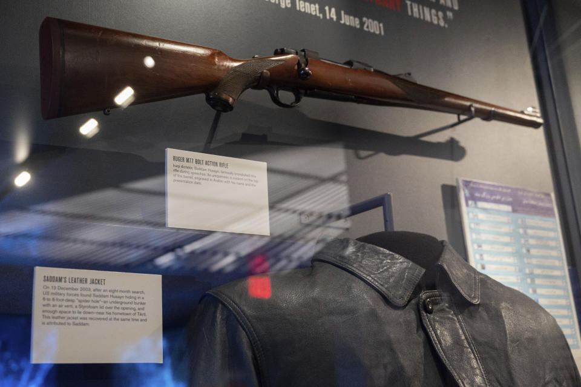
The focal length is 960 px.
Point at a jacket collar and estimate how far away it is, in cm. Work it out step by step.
Position in the image: (397, 269)
Opposite edges: (315, 255), (479, 284)
Size in the image = sqrt((479 - 315)^2 + (284 - 255)^2) = 167 px
True size: about 25.6 cm
Depth = focal length * true size / size in the image = 960 * 25.6 / 167 = 147.2 cm
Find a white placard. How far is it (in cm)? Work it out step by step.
Position in the image: (95, 317)
Opposite edges: (32, 313), (161, 320)
Size in the image = sqrt((161 - 32)^2 + (320 - 313)^2) = 129 px
True size: about 20.1 cm
Depth = focal length * true size / size in the image = 960 * 20.1 / 129 = 149.6 cm
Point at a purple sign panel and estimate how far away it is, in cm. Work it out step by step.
Position in the image: (509, 198)
Opposite edges: (462, 187), (554, 209)
Size in the image = sqrt((554 - 462)^2 + (209 - 187)^2) = 95 px
True size: about 21.5 cm
Depth = focal length * true size / size in the image = 960 * 21.5 / 95 = 217.3 cm
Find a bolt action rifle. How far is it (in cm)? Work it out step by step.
Position in the image: (221, 76)
Opposite edges: (43, 61), (540, 119)
Size in the image = sqrt((540 - 43)^2 + (119 - 61)^2) = 500 px
True size: about 84.6 cm
Depth = focal length * true size / size in the image = 960 * 84.6 / 500 = 162.4 cm
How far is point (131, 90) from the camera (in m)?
1.566
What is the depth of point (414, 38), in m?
2.180
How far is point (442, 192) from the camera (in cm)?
206.9
